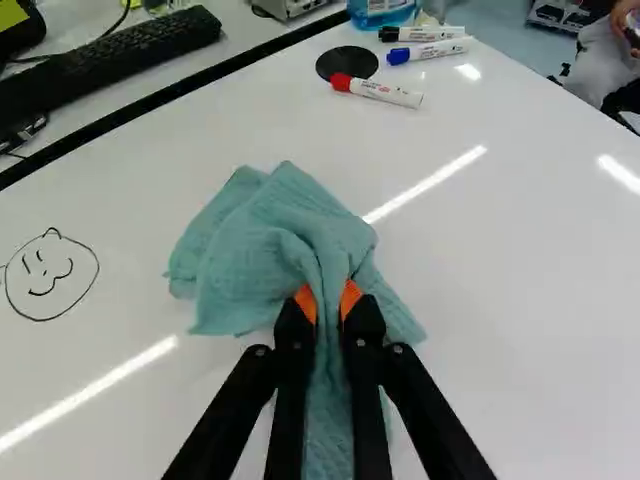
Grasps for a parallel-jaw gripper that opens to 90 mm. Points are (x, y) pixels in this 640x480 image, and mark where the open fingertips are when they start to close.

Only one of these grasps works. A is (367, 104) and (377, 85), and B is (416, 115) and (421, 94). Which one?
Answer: A

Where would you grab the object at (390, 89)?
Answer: [[362, 108], [378, 80]]

